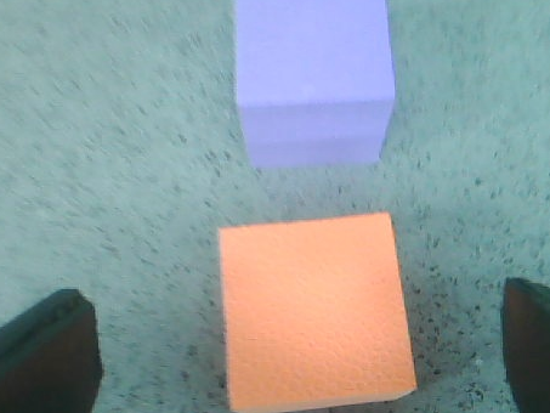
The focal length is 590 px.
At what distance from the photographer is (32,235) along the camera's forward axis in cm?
27.2

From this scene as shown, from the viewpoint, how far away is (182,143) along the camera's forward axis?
0.284 metres

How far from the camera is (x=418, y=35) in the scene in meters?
0.297

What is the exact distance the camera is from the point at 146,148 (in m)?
0.284

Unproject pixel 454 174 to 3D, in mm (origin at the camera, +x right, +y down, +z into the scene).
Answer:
(83, -15, 272)

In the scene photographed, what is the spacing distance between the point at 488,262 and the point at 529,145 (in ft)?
0.203

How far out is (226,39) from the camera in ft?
0.992

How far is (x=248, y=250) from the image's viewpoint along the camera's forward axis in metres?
0.202

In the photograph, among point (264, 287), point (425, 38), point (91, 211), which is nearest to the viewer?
point (264, 287)

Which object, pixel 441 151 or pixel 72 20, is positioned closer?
pixel 441 151

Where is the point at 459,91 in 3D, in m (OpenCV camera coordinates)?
(0.090, -0.056, 0.286)

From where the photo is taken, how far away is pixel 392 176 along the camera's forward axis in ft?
0.896

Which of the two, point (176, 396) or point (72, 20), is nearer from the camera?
point (176, 396)

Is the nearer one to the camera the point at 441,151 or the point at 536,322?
the point at 536,322

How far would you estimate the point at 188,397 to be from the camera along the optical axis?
244mm

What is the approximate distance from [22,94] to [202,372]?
16.3cm

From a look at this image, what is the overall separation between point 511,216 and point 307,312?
0.122 meters

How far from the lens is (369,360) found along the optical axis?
0.187m

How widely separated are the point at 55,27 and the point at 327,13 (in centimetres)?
15.5

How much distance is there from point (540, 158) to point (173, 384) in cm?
19.1

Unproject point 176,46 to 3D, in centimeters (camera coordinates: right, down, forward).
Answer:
(-5.0, -8.1, 30.3)

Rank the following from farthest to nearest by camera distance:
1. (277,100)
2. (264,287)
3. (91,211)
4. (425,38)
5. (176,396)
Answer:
(425,38), (91,211), (176,396), (277,100), (264,287)

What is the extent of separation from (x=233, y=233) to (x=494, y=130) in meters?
0.146
